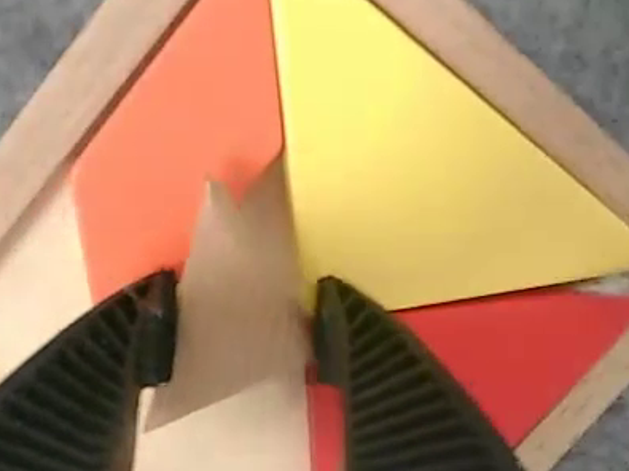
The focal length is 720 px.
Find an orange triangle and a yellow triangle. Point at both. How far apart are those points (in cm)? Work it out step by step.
Orange triangle: at (196, 121), depth ~ 11.9 cm
Yellow triangle: at (425, 201), depth ~ 12.6 cm
Offset across the image ~ 4.2 cm
Depth offset = 12.6 - 11.9 = 0.7 cm
Distance = sqrt(offset across the image**2 + depth offset**2) = sqrt(4.2**2 + 0.7**2) = 4.3 cm
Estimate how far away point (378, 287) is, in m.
0.130
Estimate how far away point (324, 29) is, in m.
0.117
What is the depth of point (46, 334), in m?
0.133
